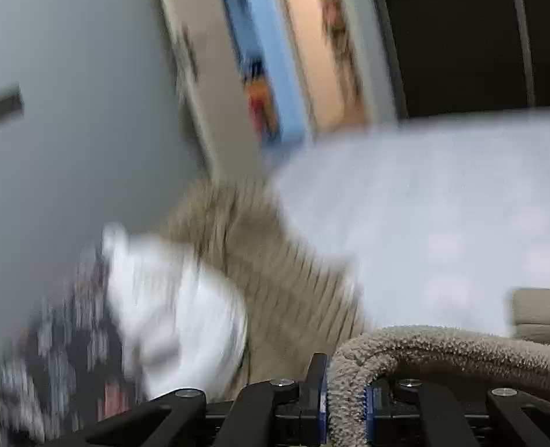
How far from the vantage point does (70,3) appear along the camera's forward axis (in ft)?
4.632

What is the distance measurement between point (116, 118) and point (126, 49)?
31.1cm

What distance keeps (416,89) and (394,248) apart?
5.766ft

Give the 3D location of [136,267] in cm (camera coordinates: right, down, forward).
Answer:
(-11.5, 3.4, 34.4)

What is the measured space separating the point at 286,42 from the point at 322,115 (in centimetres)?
74.3

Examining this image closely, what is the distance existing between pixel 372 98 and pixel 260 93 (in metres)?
1.642

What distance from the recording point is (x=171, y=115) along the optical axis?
6.319ft

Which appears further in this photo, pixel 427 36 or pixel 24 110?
pixel 427 36

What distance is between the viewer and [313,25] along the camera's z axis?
11.695ft

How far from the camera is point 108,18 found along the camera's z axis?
1578 mm

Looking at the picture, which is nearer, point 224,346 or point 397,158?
point 224,346

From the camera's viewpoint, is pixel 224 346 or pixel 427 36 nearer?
pixel 224 346

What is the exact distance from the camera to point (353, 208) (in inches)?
37.18

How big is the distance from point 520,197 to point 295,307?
0.617 meters

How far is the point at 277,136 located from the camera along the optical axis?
3795mm

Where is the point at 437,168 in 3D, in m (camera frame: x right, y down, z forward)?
(0.399, -0.144, 1.029)

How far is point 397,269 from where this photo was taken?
67.0cm

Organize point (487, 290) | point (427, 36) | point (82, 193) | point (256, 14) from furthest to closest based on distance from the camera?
point (256, 14) > point (427, 36) > point (82, 193) > point (487, 290)

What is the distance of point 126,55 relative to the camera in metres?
1.681

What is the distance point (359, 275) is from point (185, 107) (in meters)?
1.573

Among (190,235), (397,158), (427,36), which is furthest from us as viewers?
(427,36)

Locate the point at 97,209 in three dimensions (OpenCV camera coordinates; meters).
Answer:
(-0.683, -0.065, 1.576)

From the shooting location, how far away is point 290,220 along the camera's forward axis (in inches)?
38.36
